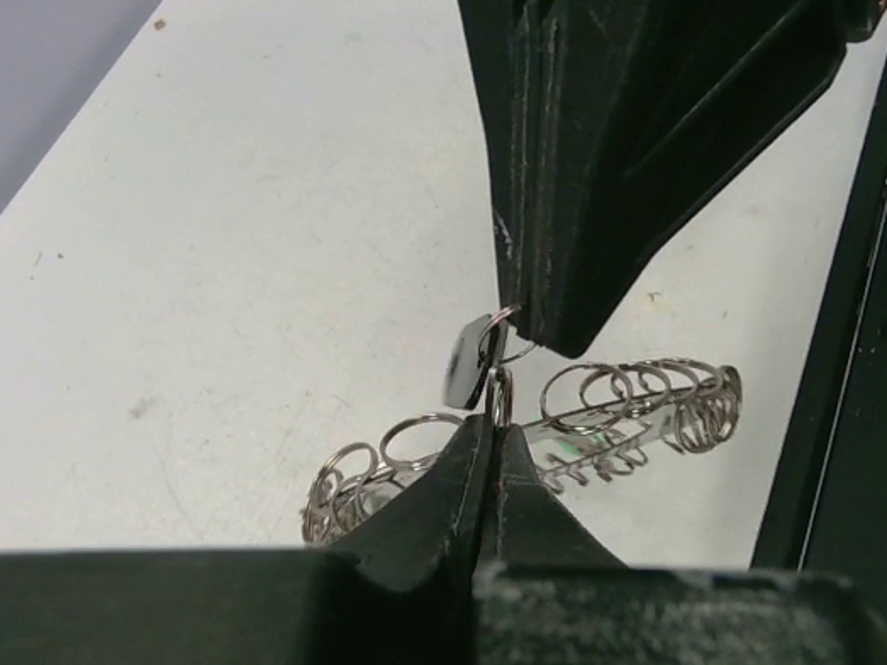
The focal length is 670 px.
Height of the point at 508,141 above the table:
32.6 centimetres
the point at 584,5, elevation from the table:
34.9 centimetres
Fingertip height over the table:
27.6 centimetres
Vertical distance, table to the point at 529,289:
30.3 centimetres
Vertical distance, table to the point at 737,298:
0.0 centimetres
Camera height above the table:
41.6 centimetres
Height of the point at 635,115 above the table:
33.2 centimetres
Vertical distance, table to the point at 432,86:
0.0 centimetres
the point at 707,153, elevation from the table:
31.6 centimetres
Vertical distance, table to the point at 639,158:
32.3 centimetres
